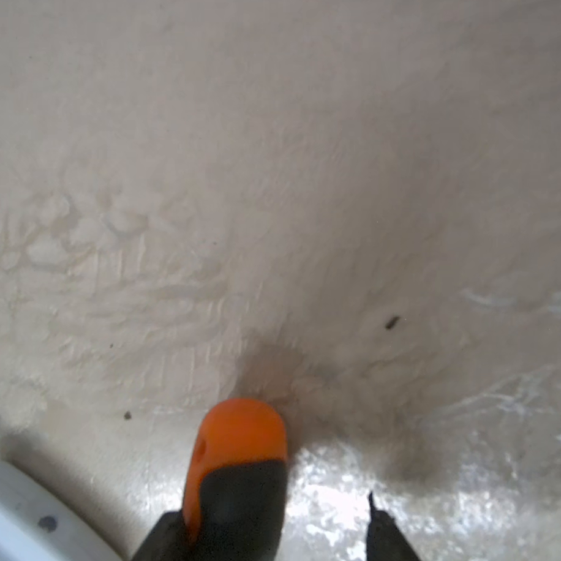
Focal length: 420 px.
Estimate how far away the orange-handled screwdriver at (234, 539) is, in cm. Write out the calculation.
Real size ≈ 1.9 cm
Edges: (188, 537), (279, 541)
Size in the image = √((279 − 188)² + (541 − 537)²) = 91 px
Depth = focal length × real size ÷ size in the image = 420 × 1.9 ÷ 91 = 8.8 cm
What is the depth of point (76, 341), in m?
0.121
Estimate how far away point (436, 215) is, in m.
0.095
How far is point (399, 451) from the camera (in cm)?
10.7
